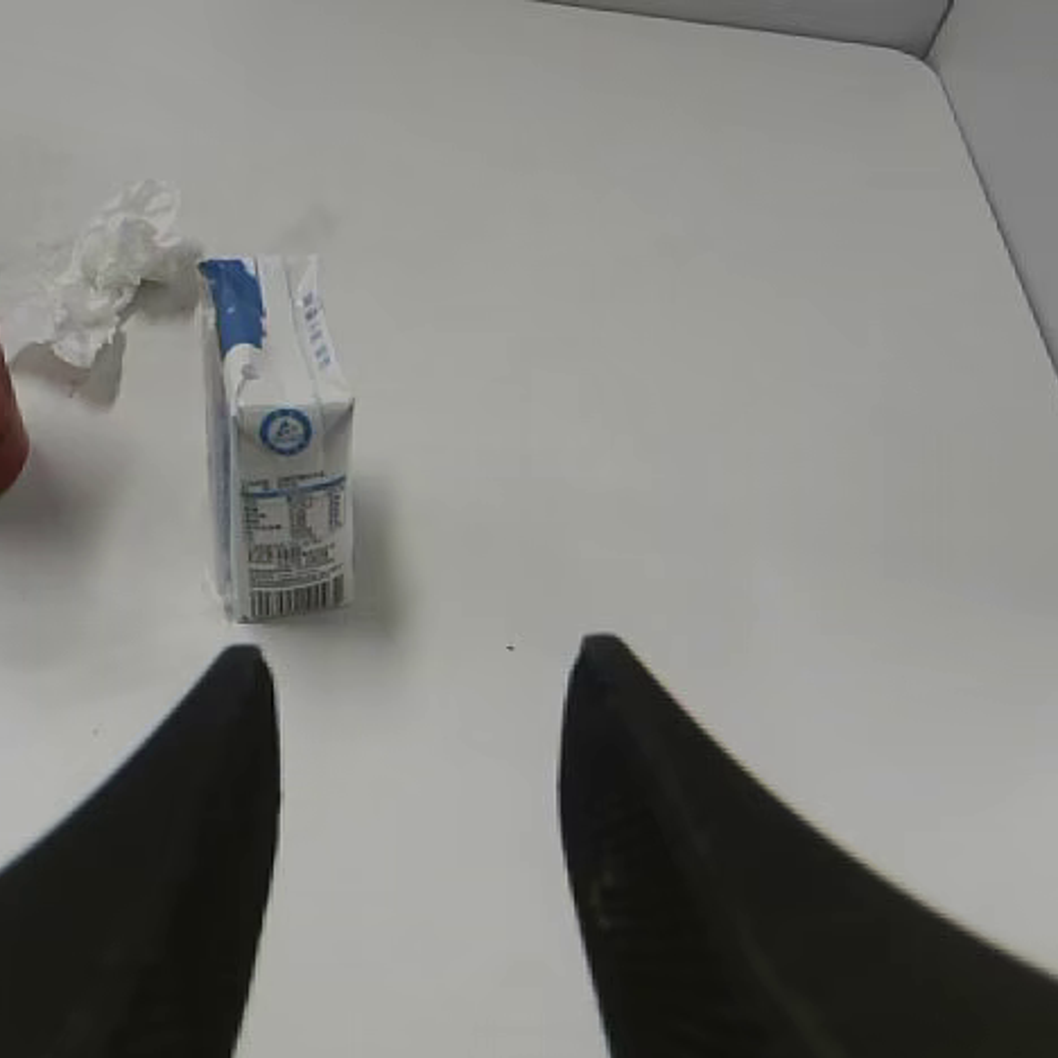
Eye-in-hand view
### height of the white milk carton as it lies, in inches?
4.0

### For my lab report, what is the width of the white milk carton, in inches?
1.6

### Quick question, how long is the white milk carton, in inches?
4.5

